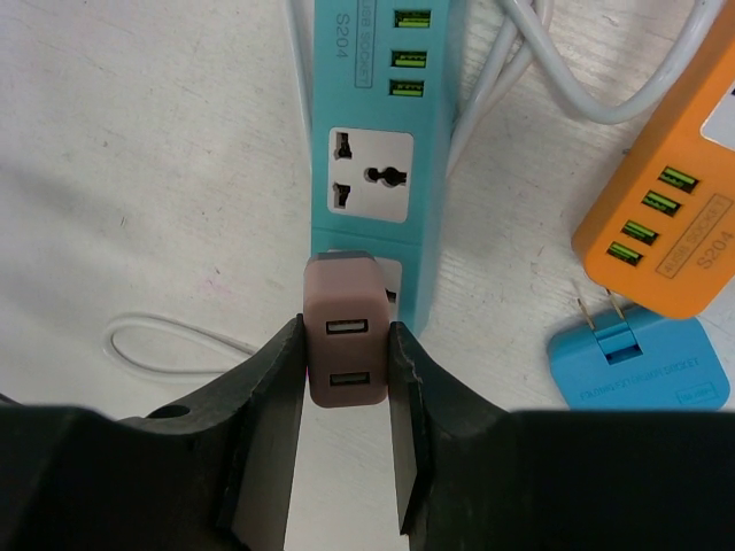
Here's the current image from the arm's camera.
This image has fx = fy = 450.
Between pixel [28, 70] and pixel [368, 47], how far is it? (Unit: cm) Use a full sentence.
A straight line from pixel [368, 47] to pixel [28, 70] would be 21.6cm long.

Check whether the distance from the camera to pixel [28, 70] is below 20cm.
no

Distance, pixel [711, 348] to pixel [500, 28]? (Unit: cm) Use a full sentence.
A straight line from pixel [711, 348] to pixel [500, 28] would be 16.1cm long.

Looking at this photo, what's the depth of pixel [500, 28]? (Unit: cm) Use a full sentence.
Pixel [500, 28] sits 18.2cm from the camera.

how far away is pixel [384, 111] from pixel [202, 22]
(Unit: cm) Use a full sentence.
The segment joining pixel [202, 22] and pixel [384, 111] has a length of 11.8cm.

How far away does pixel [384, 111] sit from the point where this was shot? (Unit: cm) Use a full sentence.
Along the camera's viewing axis, pixel [384, 111] is 16.3cm out.

